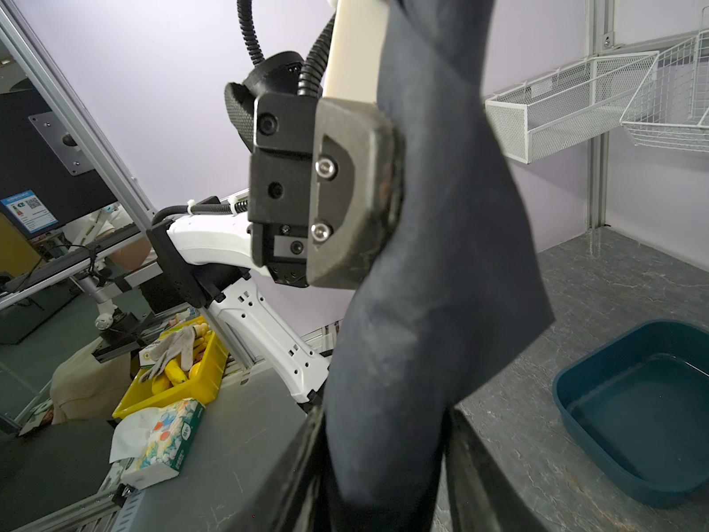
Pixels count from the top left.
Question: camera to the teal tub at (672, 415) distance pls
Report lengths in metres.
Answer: 0.375 m.

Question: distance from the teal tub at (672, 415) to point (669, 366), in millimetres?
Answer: 81 mm.

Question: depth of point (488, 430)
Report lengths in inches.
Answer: 18.4 in.

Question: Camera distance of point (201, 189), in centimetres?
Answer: 66.0 cm.

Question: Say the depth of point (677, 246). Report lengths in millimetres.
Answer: 580 mm.

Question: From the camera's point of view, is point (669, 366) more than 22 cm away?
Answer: Yes.

